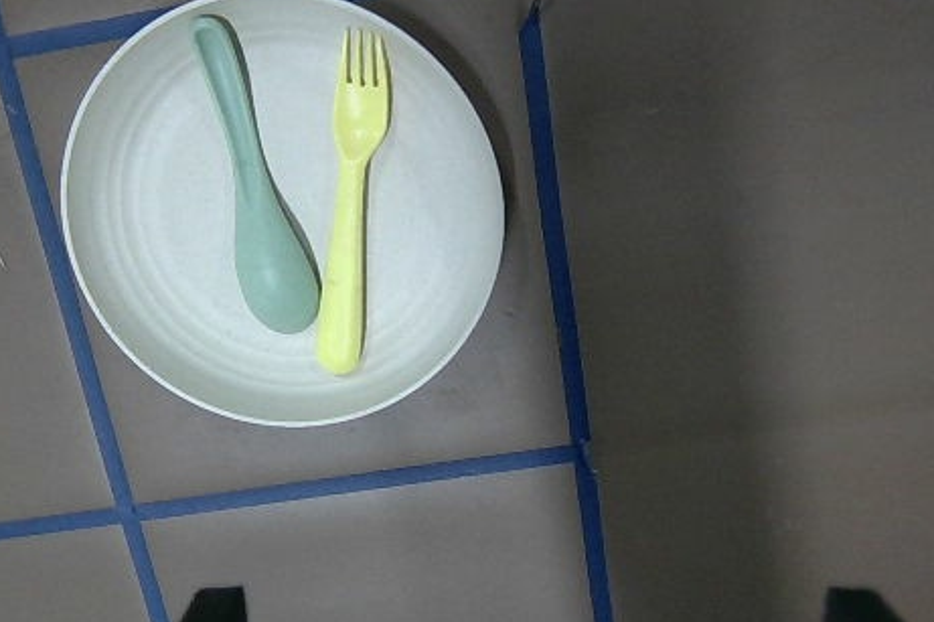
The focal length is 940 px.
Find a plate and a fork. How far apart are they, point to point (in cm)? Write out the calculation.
Plate: at (144, 165), depth ≈ 43.9 cm
Fork: at (361, 104), depth ≈ 42.1 cm
Offset in the image plane ≈ 10.6 cm
Depth offset = 43.9 - 42.1 = 1.8 cm
Straight-line distance = sqrt(offset in the image plane^2 + depth offset^2) = sqrt(10.6^2 + 1.8^2) = 10.8 cm
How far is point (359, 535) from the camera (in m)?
0.493
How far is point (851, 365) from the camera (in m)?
0.459
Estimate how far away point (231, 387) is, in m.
0.467
